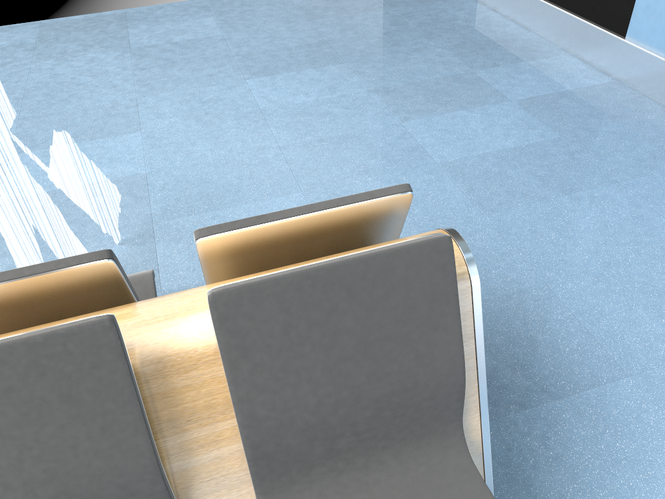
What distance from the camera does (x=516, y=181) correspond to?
113 inches

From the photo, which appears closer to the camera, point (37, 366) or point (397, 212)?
point (37, 366)

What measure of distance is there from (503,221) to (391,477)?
63.7 inches

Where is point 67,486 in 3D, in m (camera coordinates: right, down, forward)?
(-0.49, 0.44, 1.07)

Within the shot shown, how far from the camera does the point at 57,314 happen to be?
1.27 metres

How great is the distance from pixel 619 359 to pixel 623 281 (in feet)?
1.40

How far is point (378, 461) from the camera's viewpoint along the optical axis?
129 centimetres

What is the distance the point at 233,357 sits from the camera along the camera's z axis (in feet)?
3.56

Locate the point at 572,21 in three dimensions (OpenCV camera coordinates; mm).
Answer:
(1662, -1581, 3989)

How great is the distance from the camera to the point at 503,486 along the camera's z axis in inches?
65.6

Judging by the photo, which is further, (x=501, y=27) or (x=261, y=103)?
(x=501, y=27)

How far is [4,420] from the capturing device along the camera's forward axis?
1003 mm

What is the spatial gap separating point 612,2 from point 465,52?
108 centimetres

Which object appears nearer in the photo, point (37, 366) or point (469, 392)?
point (37, 366)

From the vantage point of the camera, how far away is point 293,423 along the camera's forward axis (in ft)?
3.81

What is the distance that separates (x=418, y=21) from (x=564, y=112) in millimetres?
1816

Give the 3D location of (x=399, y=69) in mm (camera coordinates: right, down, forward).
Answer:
(462, -1246, 3996)

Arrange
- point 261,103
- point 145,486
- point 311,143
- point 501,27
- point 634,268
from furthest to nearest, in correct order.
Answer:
1. point 501,27
2. point 261,103
3. point 311,143
4. point 634,268
5. point 145,486

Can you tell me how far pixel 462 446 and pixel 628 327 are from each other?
3.66 feet

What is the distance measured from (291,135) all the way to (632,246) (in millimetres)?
1875

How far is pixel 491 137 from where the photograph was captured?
10.6ft

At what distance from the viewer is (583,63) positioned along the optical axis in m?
3.93

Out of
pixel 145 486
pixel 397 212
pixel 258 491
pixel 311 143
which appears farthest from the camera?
pixel 311 143
